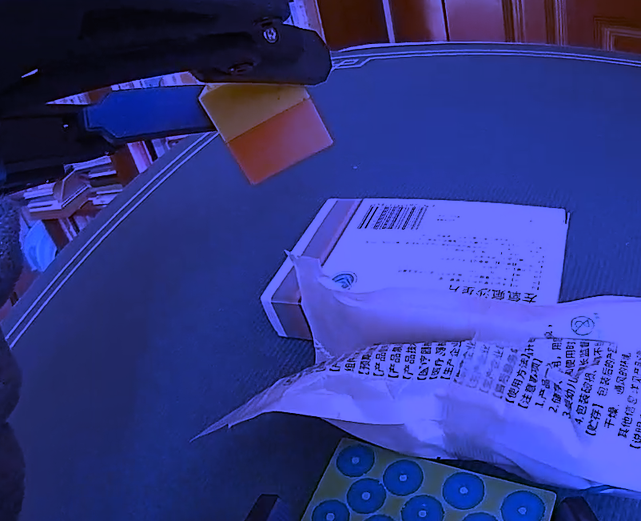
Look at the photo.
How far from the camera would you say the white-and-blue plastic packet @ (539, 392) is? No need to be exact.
9 centimeters
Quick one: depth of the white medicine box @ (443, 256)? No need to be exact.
16 centimeters
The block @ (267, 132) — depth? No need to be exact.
16 centimeters
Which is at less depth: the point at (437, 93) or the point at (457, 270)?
the point at (457, 270)
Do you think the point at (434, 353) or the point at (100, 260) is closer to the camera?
the point at (434, 353)
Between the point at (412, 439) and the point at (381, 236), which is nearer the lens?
the point at (412, 439)
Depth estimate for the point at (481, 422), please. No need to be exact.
10 centimeters
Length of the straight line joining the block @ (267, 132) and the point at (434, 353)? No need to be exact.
10 centimeters
